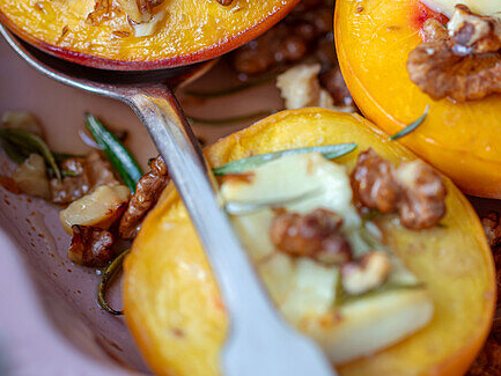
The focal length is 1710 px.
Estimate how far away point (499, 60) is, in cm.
33.2
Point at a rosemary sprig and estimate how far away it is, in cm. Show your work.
Location: (285, 152)
Edge pixels: (213, 168), (355, 145)
Span in pixels = √((355 - 213)² + (168 - 145)²) = 144 px
Real span ≈ 2.8 cm
Depth = focal length · real span / span in pixels = 1710 · 2.8 / 144 = 33.2 cm
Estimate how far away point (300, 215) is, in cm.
31.6
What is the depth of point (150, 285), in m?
0.325
